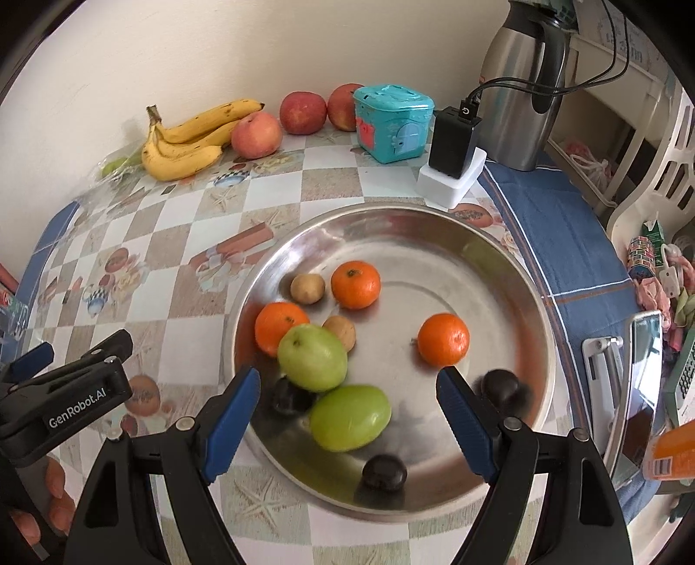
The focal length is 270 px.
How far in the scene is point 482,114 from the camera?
28.0cm

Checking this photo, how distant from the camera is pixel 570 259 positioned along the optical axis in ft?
0.729

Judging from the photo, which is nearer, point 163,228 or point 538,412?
point 538,412

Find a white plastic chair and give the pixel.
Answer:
[652,174]

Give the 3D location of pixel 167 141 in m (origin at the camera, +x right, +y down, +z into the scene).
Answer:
(-0.302, -0.265, 0.314)

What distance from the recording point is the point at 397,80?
1.114 ft

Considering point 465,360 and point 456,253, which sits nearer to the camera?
point 465,360

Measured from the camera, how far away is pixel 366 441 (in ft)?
0.462

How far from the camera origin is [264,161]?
1.041 feet

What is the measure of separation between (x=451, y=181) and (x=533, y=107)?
0.154 meters

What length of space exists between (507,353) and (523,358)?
0.014m

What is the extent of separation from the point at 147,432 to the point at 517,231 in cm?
41.3

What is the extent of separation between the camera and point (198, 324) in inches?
8.22

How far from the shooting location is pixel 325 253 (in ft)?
0.729

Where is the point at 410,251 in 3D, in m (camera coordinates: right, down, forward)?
(0.057, -0.042, 0.227)

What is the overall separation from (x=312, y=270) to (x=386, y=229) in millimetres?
73

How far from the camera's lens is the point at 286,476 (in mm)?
125
